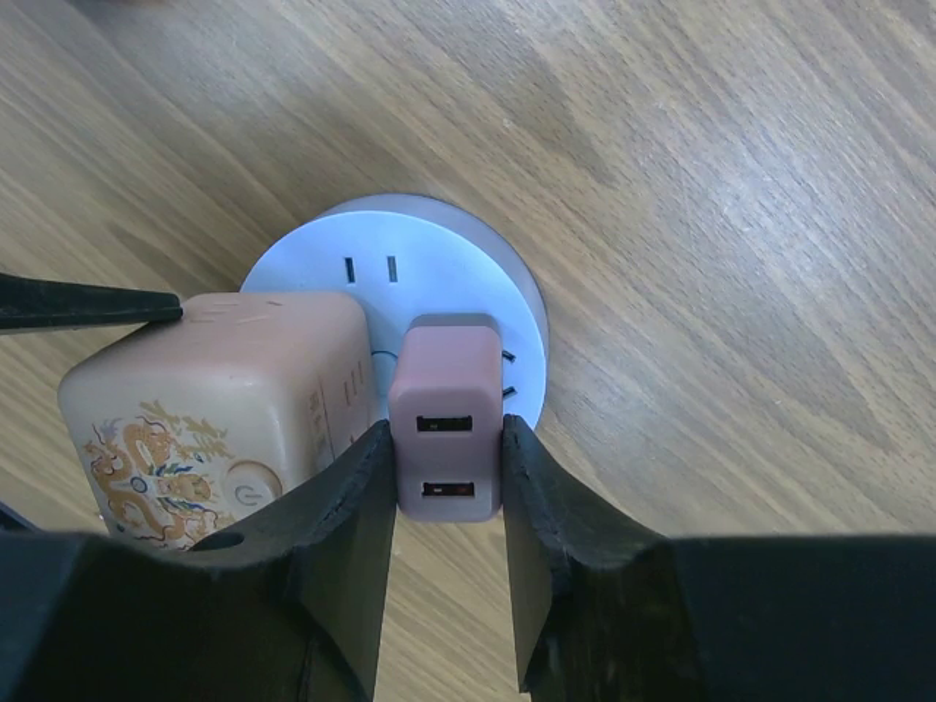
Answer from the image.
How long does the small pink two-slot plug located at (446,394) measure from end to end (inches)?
2.2 in
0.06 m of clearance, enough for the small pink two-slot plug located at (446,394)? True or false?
True
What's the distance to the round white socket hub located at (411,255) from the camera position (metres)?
0.163 m
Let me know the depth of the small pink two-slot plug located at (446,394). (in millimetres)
126 mm
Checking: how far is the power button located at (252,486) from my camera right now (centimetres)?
12.6 cm
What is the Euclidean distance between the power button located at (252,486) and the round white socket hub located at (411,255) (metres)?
0.075 m
